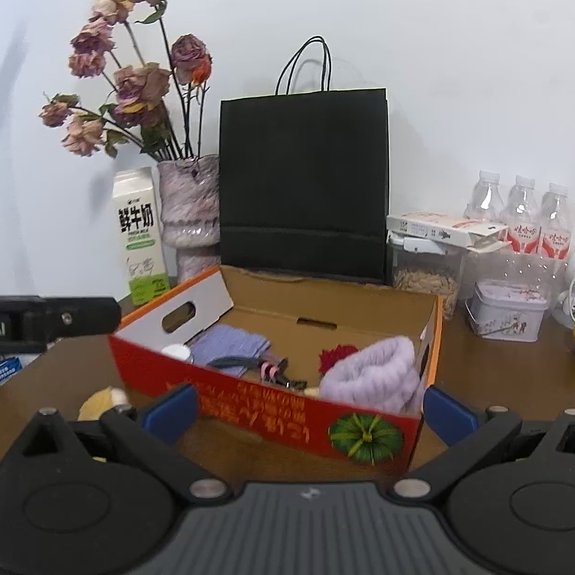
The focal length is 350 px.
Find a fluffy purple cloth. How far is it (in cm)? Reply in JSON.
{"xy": [379, 377], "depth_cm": 27.5}
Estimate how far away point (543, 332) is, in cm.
45.1
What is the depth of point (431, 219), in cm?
45.6
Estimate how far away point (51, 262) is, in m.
0.844
